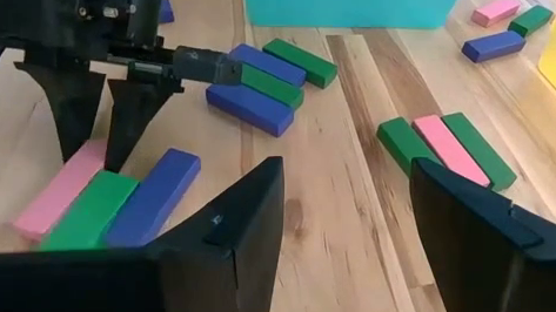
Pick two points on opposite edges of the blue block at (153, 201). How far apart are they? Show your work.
Physical size: about 2.7 cm
Endpoints: (136, 190), (171, 213)
Apparent size = sqrt((171 - 136)^2 + (213 - 190)^2) = 42 px
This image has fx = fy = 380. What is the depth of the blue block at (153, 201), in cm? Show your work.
Depth = focal length * physical size / apparent size = 380 * 2.7 / 42 = 24.4 cm
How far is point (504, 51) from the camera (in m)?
0.430
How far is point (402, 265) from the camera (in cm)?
24.7
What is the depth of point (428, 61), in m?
0.413
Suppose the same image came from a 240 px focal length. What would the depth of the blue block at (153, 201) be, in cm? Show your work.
Depth = focal length * physical size / apparent size = 240 * 2.7 / 42 = 15.4 cm
